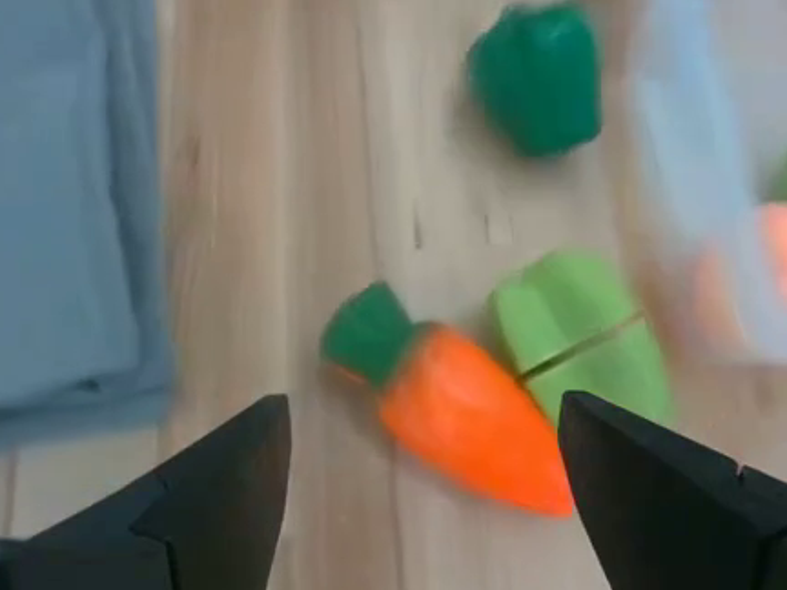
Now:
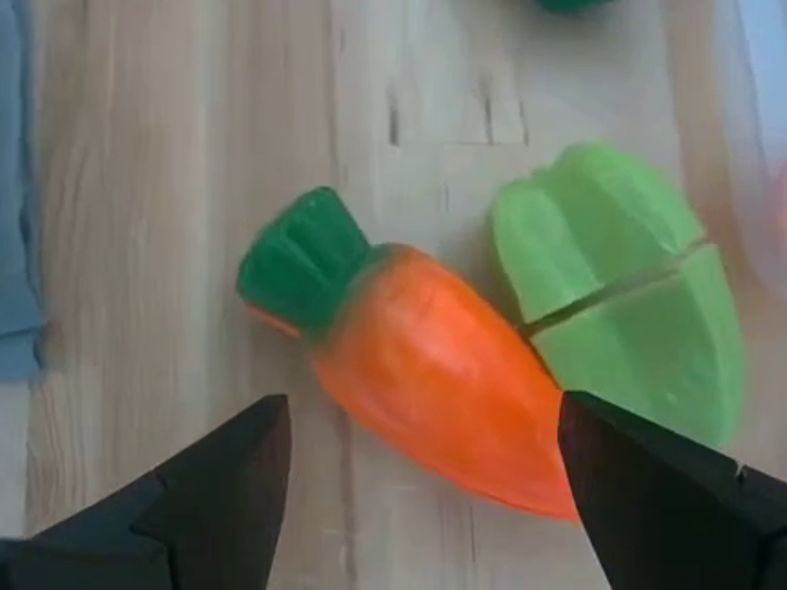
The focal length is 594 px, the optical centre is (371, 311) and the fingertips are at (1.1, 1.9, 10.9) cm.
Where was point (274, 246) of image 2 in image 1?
[349, 323]
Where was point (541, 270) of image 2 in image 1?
[530, 336]
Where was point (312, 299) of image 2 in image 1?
[375, 360]
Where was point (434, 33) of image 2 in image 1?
[444, 167]
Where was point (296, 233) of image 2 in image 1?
[364, 314]
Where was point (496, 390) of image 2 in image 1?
[504, 422]
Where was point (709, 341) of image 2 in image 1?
[644, 383]
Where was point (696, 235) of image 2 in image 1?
[633, 311]
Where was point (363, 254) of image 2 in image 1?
[408, 328]
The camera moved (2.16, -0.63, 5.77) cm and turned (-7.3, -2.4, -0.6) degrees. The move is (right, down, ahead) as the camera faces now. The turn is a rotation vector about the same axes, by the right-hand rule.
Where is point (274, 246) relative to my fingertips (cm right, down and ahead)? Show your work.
Match in image 1: (349, 323)
Lens distortion: small
With the camera's turn undone = (349, 323) rotated by (7.3, 2.4, 0.6) degrees = (374, 247)
Parallax in x = 374 - 274 = 100 px
Pixels from centre = 374 - 371 = 3 px
Depth = (focal length * move right - pixels from centre * move ahead) / parallax = (594 * 2.16 - 3 * 5.77) / 100 = (1283.04 - 17.31) / 100 = 1265.73 / 100 = 12.7 cm
Right of the camera = (x - centre x) * depth / focal length = (274 - 371) * 12.7 / 594 = -2.1 cm
Down from the camera = (y - centre y) * depth / focal length = (246 - 311) * 12.7 / 594 = -1.4 cm
From the fingertips = (right, down, depth) - fingertips = (-2.1, -1.4, 12.7) - (1.1, 1.9, 10.9) = (-3.2, -3.3, 1.8) cm
Would the fingertips close on that exact spot? no
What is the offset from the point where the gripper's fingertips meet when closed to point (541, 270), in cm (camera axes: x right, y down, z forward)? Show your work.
Match in image 1: (530, 336)
Lens distortion: small, but the shift is too small to rely on once the turn is undone
Depth: about 12.4 cm
Right of the camera = (x - centre x) * depth / focal length = (541 - 371) * 12.4 / 594 = 3.5 cm
Down from the camera = (y - centre y) * depth / focal length = (270 - 311) * 12.4 / 594 = -0.9 cm
From the fingertips = (right, down, depth) - fingertips = (3.5, -0.9, 12.4) - (1.1, 1.9, 10.9) = (2.4, -2.8, 1.5) cm
Would the fingertips close on that exact spot? no
